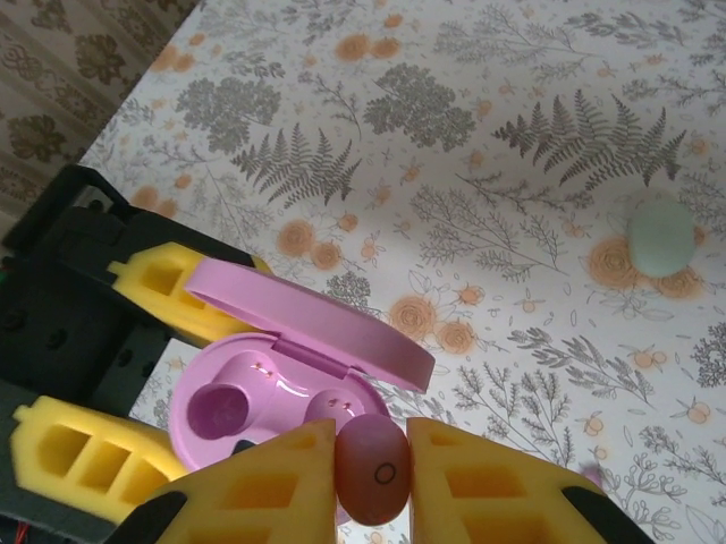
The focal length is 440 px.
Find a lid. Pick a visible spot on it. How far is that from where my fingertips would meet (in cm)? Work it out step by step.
Where the fingertips would meet: at (371, 440), depth: about 9.3 cm
Lid: at (306, 317), depth: about 8.4 cm
Forward = object depth - fingertip depth = 8.4 - 9.3 = -0.9 cm
Right of the fingertips: about -1.2 cm
Down from the fingertips: about -2.7 cm
Distance = sqrt(forward^2 + right^2 + down^2) = sqrt((-0.9)^2 + (-1.2)^2 + (-2.7)^2) = 3.1 cm
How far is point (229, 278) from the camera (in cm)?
8.9
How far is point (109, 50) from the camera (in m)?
0.62
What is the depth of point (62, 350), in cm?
13.7
